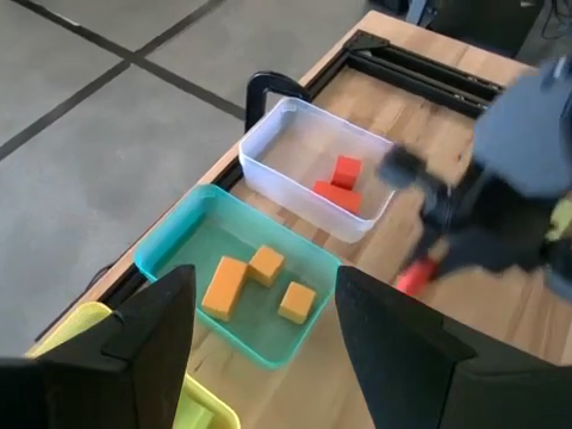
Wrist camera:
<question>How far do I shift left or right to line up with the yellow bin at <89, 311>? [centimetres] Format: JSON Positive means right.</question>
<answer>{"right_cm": -15}</answer>
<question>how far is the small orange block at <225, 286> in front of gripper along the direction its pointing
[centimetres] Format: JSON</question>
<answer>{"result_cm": 26}</answer>
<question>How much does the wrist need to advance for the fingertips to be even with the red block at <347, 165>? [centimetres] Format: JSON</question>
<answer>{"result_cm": 40}</answer>
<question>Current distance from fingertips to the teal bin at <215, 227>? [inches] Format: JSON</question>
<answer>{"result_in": 15}</answer>
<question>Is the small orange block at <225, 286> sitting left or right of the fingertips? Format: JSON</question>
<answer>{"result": "left"}</answer>
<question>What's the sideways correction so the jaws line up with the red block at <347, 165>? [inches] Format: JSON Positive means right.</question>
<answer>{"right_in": 5}</answer>
